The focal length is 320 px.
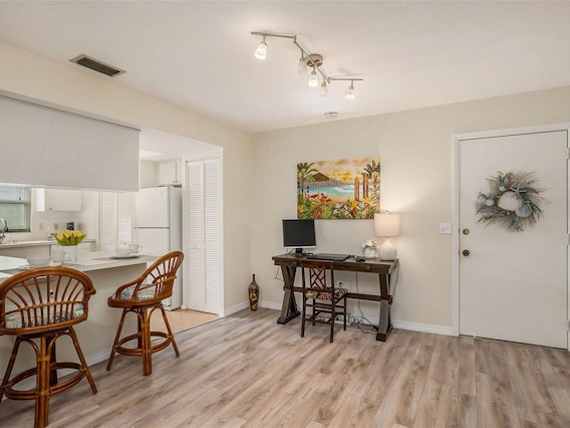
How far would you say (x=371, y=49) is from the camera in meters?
2.37

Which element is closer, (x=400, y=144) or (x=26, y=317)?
(x=26, y=317)

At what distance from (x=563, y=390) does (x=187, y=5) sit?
12.0ft

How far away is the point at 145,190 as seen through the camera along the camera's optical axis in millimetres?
4735

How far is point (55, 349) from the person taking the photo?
102 inches

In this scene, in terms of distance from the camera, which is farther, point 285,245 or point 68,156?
point 285,245

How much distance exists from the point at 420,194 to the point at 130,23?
317 cm

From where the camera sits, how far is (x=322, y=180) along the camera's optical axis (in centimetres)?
425

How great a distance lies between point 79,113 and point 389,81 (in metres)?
2.75

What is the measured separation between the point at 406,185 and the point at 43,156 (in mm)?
3572

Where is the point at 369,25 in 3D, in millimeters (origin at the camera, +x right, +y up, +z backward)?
(547, 1210, -2073)

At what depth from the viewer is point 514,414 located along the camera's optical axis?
2112 millimetres

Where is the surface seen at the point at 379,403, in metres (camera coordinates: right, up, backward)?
(0.67, -1.33, -2.26)

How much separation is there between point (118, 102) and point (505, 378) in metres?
4.08

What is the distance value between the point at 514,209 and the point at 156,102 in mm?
3829

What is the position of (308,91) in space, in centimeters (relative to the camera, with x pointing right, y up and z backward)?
(24, 121, -321)

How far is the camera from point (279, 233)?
4602 millimetres

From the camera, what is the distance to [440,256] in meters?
3.57

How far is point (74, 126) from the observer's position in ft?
9.33

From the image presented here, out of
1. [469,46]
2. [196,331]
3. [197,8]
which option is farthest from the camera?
[196,331]

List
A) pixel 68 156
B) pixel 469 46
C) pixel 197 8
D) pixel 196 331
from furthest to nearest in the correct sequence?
pixel 196 331, pixel 68 156, pixel 469 46, pixel 197 8

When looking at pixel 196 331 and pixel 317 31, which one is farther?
pixel 196 331

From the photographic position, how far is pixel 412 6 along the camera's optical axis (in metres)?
1.87
